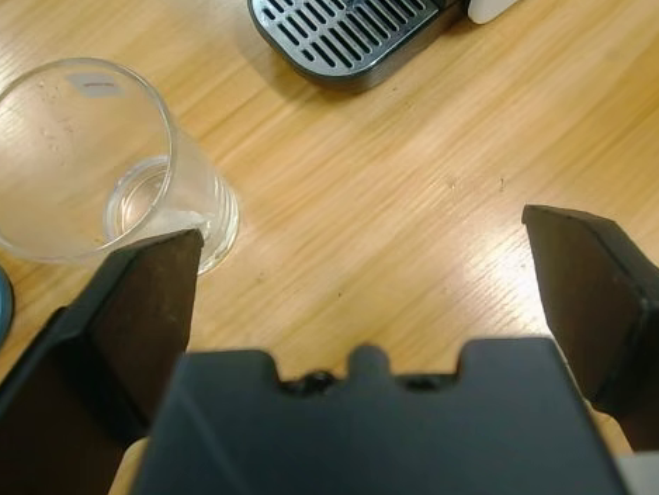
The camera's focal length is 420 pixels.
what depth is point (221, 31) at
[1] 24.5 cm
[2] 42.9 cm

1

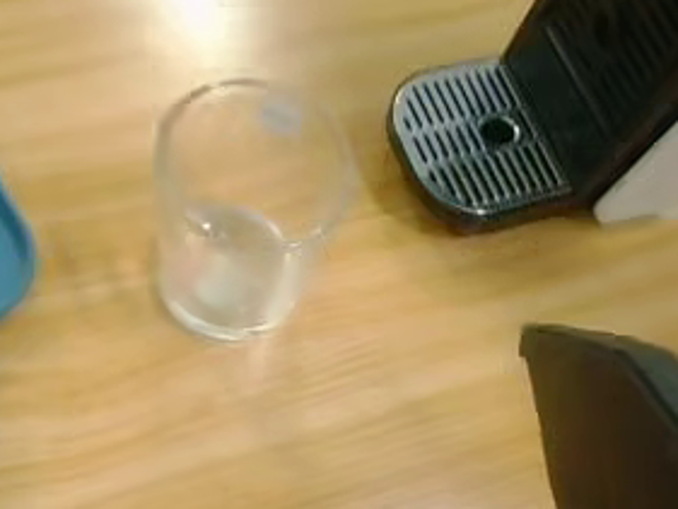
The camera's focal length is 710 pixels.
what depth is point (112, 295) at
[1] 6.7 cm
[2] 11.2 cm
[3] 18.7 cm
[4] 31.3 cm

4

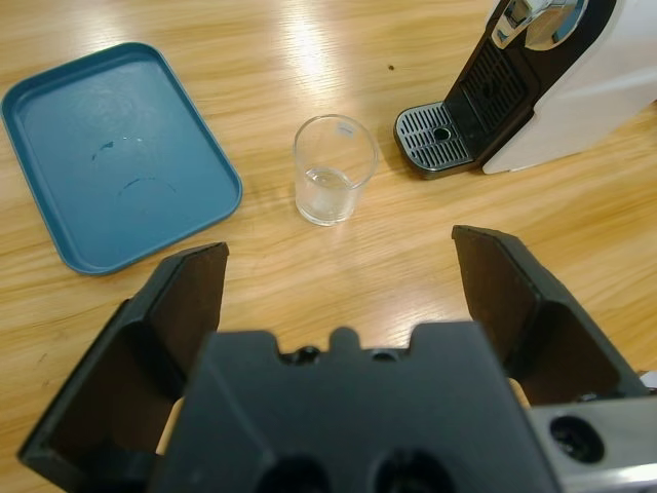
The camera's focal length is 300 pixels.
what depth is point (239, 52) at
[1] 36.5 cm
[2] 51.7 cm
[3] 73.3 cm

1

